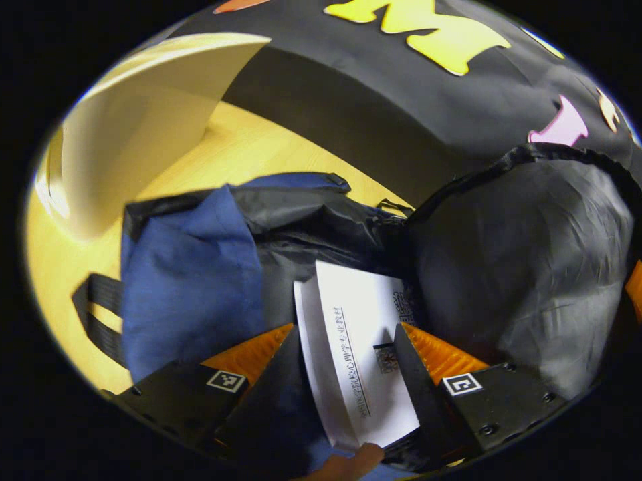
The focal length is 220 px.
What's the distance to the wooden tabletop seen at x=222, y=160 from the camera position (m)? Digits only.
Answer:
0.232
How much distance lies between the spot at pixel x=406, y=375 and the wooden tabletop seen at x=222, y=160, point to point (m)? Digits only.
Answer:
0.303
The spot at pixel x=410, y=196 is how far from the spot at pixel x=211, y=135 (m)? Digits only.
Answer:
0.409
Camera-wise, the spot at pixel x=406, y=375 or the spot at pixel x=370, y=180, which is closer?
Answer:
spot at pixel x=406, y=375
